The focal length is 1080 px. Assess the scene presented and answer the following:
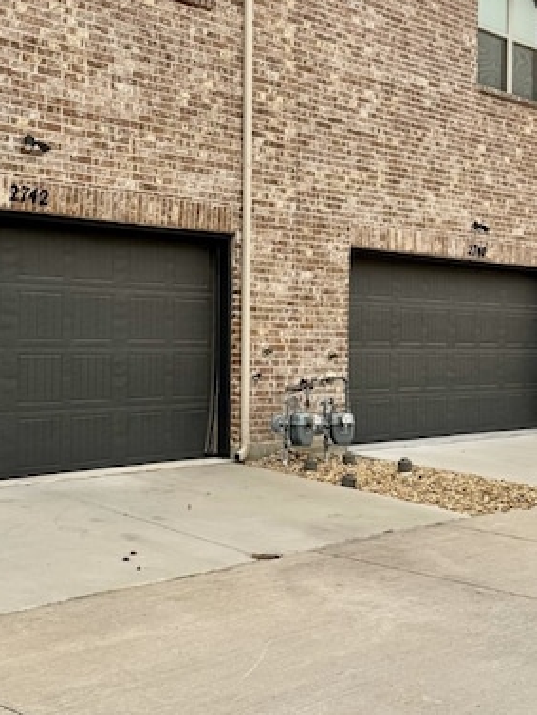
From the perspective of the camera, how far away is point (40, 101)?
8.87 meters

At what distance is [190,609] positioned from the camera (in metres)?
5.69

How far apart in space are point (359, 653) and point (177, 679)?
36.8 inches

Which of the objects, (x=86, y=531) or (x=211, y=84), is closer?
(x=86, y=531)

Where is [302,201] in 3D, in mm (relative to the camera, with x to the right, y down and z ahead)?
(345, -1610, 11182)

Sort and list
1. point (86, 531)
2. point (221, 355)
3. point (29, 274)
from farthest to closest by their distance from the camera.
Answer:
1. point (221, 355)
2. point (29, 274)
3. point (86, 531)

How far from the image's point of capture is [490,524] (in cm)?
846

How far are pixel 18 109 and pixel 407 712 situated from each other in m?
6.12

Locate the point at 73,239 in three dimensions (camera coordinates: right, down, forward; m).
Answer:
(-1.73, -1.04, 9.45)

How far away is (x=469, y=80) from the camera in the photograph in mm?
13403

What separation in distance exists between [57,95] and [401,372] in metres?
5.57

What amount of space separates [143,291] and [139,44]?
88.5 inches

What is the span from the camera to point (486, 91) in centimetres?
1363

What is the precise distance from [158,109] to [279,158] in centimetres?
161

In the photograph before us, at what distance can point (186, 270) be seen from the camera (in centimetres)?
1044

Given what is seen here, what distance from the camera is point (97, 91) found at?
9.31m

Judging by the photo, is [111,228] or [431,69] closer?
[111,228]

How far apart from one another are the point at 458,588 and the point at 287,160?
5783 millimetres

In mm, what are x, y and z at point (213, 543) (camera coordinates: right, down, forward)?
(-374, 1239, 7263)

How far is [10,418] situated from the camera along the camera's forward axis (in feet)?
29.8

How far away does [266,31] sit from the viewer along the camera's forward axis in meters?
10.8

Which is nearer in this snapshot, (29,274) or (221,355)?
(29,274)

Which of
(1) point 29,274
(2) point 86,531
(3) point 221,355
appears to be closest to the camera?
(2) point 86,531
